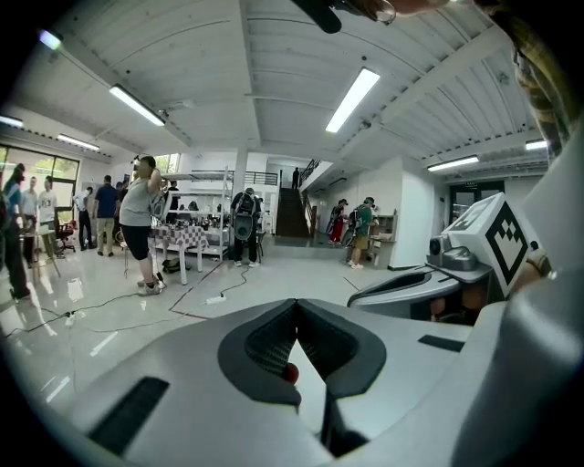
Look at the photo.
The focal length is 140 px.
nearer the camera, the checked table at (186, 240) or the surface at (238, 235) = checked table at (186, 240)
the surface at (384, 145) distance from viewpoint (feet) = 8
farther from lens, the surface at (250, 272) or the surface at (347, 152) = surface at (347, 152)
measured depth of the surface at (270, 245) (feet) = 11
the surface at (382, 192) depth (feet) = 10
